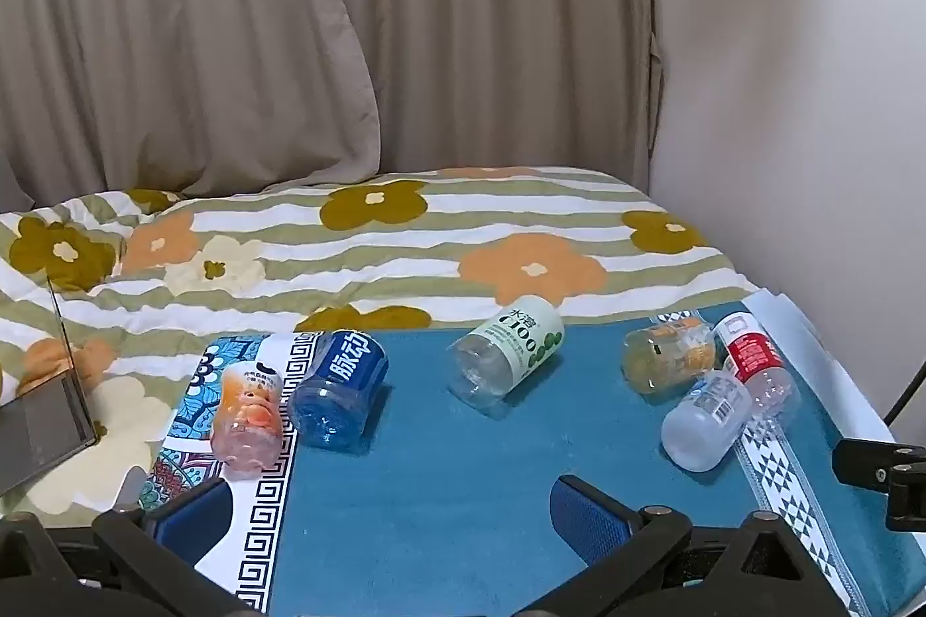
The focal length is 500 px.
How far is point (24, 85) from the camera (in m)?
1.062
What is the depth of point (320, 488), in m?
0.388
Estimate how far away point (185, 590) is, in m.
0.064
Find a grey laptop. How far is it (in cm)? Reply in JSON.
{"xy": [44, 427], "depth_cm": 71.1}
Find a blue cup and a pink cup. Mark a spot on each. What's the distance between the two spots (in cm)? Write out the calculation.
Blue cup: at (339, 391), depth ≈ 38.6 cm
Pink cup: at (246, 419), depth ≈ 37.2 cm
Gap across the image ≈ 7.5 cm
Depth gap = 38.6 - 37.2 = 1.4 cm
Distance = √(gap across the image² + depth gap²) = √(7.5² + 1.4²) = 7.6 cm
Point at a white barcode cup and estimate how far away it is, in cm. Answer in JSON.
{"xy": [707, 421], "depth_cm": 32.4}
